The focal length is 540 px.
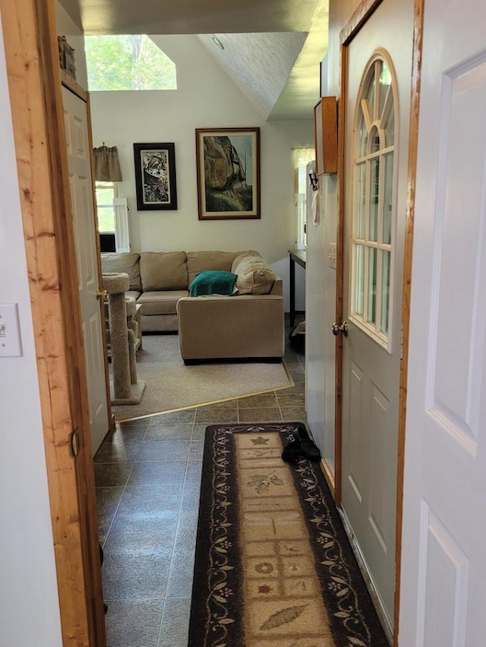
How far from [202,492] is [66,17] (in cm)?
266

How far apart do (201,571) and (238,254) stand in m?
5.09

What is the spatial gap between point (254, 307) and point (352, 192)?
9.38 ft

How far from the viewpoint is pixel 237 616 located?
6.21ft

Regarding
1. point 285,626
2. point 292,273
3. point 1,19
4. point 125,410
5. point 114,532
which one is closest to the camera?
point 1,19

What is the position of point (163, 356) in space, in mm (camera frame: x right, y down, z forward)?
(-793, 329, 5388)

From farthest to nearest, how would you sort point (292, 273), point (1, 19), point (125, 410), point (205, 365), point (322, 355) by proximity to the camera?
point (292, 273)
point (205, 365)
point (125, 410)
point (322, 355)
point (1, 19)

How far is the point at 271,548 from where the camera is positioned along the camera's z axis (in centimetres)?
228

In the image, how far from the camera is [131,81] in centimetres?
694

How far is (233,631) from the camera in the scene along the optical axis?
1.82 m

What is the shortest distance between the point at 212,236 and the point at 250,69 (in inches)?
92.5

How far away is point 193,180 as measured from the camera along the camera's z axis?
7.09 meters

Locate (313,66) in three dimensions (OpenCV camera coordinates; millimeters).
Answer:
(501, -1834, 3933)

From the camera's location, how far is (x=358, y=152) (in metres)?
2.08

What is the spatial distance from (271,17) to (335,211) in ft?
4.93

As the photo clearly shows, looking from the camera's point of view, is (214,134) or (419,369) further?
(214,134)

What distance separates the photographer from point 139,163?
703 centimetres

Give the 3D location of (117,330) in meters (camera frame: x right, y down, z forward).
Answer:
(-0.92, 0.05, 3.98)

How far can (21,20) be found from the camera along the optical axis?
3.25 ft

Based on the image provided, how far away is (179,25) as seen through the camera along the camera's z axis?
11.1ft

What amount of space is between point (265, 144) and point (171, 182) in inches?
51.1

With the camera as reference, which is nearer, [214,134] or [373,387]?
[373,387]

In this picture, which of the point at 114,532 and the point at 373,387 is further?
the point at 114,532
